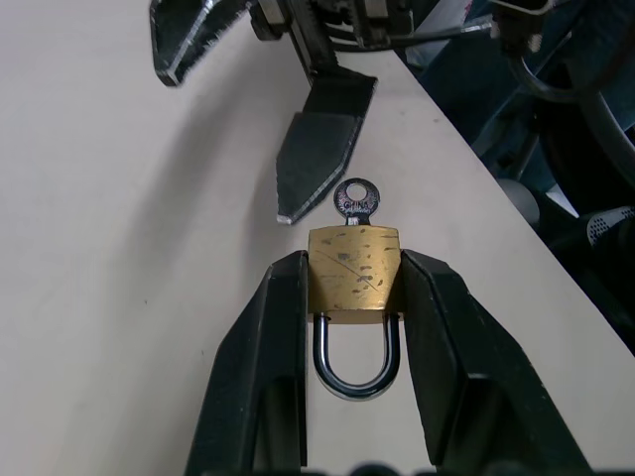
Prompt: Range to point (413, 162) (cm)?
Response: about 23.3 centimetres

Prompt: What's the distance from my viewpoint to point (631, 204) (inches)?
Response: about 13.1 inches

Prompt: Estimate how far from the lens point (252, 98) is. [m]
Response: about 0.235 metres

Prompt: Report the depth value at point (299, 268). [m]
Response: about 0.091 metres

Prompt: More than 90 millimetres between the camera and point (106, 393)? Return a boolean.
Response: true

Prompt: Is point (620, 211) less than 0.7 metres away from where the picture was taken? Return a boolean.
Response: true

